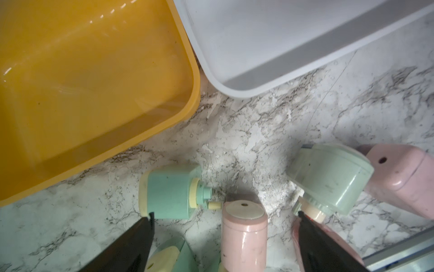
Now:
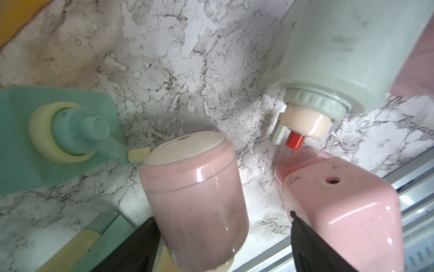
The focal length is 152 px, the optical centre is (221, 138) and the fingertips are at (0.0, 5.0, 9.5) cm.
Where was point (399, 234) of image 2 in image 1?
out of view
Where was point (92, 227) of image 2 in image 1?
[175, 245]
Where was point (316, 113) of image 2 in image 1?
[318, 210]
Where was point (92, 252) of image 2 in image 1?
[178, 261]
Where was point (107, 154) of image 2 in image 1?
[203, 204]
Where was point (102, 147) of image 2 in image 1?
[205, 201]
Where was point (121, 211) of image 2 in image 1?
[185, 238]
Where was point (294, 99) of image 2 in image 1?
[308, 200]
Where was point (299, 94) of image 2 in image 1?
[310, 199]
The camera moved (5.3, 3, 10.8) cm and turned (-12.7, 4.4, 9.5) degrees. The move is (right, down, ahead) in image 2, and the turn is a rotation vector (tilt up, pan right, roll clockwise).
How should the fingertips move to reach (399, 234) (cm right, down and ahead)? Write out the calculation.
Same point in image 1: out of view, so can't triangulate
Estimated depth ≈ 8.8 cm
Right of the camera ≈ 10.4 cm
Down from the camera ≈ 5.3 cm
Offset = (right, down, depth) − fingertips = (10.4, 5.3, 8.8) − (0.0, 5.0, 9.5) = (10.4, 0.3, -0.7) cm
Between the fingers? no
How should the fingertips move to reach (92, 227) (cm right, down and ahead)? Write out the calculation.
Same point in image 1: (175, 245)
Lens distortion: small
Without the rotation = (175, 245) rotated by (12.7, -4.4, -9.5) degrees = (182, 209)
Disparity in x = 182 − 92 = 90 px
Pixels from centre = 182 − 221 = -39 px
Depth = (focal length × move right − pixels from centre × move ahead) ÷ disparity = (152 × 5.3 − (-39) × 10.8) ÷ 90 = (805.6 − (-421.2)) ÷ 90 = 1226.8 ÷ 90 = 13.6 cm
Right of the camera ≈ -11.6 cm
Down from the camera ≈ 7.4 cm
Offset = (right, down, depth) − fingertips = (-11.6, 7.4, 13.6) − (0.0, 5.0, 9.5) = (-11.6, 2.4, 4.1) cm
Between the fingers? no
